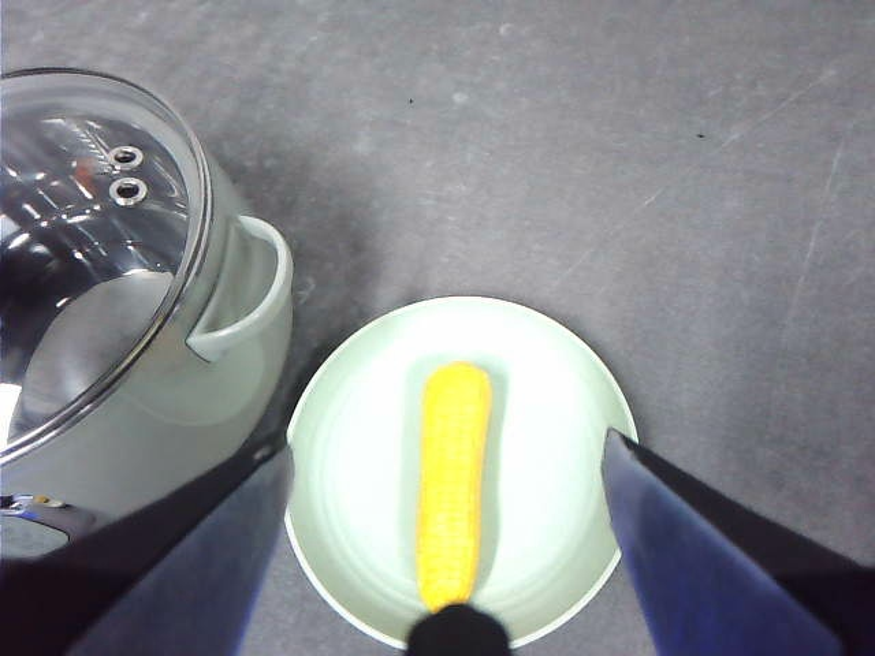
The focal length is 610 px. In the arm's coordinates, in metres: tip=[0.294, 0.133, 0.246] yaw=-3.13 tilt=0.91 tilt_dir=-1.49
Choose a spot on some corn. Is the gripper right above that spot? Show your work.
Corn: pixel (457, 399)
Where the gripper would land: (476, 594)
Offset right in the picture ≈ -0.009 m
Offset up in the picture ≈ 0.095 m
Picture right, in the arm's axes = (cos(yaw), sin(yaw)) = (cos(-3.13), sin(-3.13)) = (-1.000, -0.012)
Picture up, in the arm's axes = (-sin(yaw), cos(yaw)) = (0.012, -1.000)
Move = offset right × picture right + offset up × picture up = -0.009 × (-1.000, -0.012) + 0.095 × (0.012, -1.000) = (0.010, -0.095) m
New position = tip + move = (0.294, 0.133) + (0.010, -0.095) = (0.304, 0.038) m
Length of the move = √(0.010² + (-0.095)²) = 0.096 m
Lined up (within 0.02 m)? 0.096 ≥ 0.02, so no
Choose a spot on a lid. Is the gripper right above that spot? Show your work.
Lid: pixel (101, 167)
Where the gripper would land: (476, 594)
Offset right in the picture ≈ -0.227 m
Offset up in the picture ≈ 0.233 m
Picture right, in the arm's axes = (cos(yaw), sin(yaw)) = (cos(-3.13), sin(-3.13)) = (-1.000, -0.012)
Picture up, in the arm's axes = (-sin(yaw), cos(yaw)) = (0.012, -1.000)
Move = offset right × picture right + offset up × picture up = -0.227 × (-1.000, -0.012) + 0.233 × (0.012, -1.000) = (0.230, -0.230) m
New position = tip + move = (0.294, 0.133) + (0.230, -0.230) = (0.524, -0.097) m
Length of the move = √(0.230² + (-0.230)²) = 0.325 m
Lined up (within 0.02 m)? 0.325 ≥ 0.02, so no
